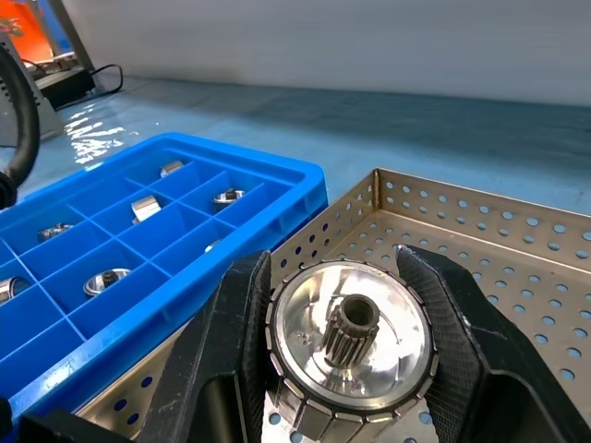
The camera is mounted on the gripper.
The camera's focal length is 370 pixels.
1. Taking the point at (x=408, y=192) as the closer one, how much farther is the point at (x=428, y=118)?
152mm
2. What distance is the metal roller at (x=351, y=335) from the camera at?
70mm
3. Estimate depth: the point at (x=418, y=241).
270mm
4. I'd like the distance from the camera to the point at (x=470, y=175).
320mm
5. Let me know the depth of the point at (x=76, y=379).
164mm
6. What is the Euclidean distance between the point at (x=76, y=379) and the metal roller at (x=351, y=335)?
153mm
